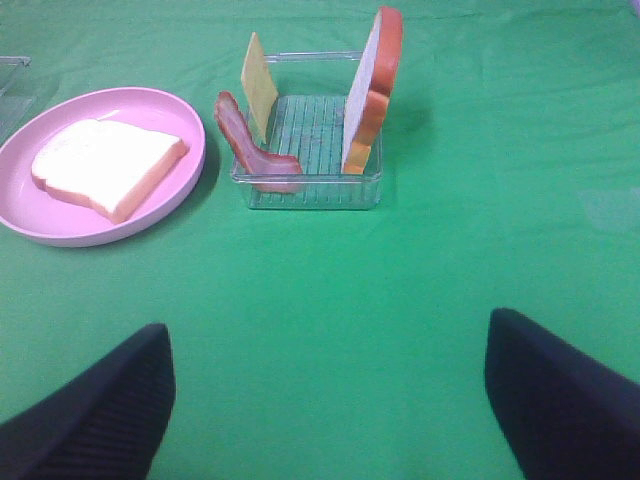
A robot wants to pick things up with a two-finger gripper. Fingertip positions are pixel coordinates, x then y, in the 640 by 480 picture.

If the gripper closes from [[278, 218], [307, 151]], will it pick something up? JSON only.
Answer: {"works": true}

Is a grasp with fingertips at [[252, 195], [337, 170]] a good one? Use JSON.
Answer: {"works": false, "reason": "finger_hits_object"}

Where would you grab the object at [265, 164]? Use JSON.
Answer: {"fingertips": [[289, 211], [312, 162]]}

